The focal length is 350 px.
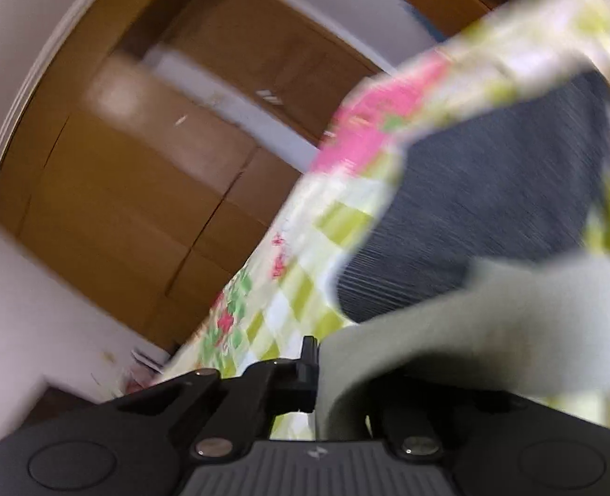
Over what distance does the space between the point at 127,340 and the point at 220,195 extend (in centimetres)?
126.4

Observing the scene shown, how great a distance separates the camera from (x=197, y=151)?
7.034ft

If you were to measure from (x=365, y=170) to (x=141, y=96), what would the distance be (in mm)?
2089

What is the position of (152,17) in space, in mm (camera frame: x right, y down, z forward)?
(-1147, -1733, 2018)

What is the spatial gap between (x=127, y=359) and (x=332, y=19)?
3.055 meters

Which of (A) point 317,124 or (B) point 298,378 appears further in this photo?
(A) point 317,124

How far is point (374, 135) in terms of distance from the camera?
0.657m

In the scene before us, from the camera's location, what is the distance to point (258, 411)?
7.0 centimetres

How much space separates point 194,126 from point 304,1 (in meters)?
1.483

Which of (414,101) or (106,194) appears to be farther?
(106,194)

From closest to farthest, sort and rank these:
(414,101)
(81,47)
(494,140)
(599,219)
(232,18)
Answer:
(599,219) → (494,140) → (414,101) → (81,47) → (232,18)

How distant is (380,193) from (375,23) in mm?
2397

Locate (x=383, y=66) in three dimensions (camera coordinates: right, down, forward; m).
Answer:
(0.645, -1.529, 2.614)

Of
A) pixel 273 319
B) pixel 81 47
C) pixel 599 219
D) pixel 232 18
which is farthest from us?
pixel 232 18

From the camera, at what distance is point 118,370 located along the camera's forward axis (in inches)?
76.92

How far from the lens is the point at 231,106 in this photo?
2.579 m

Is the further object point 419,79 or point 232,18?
point 232,18

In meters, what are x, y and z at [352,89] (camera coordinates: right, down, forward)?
(0.375, -1.296, 2.645)

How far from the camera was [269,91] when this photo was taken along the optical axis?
2.582 m

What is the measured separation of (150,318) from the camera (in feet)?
7.842

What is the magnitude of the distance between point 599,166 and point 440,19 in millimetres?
1334

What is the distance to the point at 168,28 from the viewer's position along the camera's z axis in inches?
91.58

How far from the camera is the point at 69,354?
5.764ft
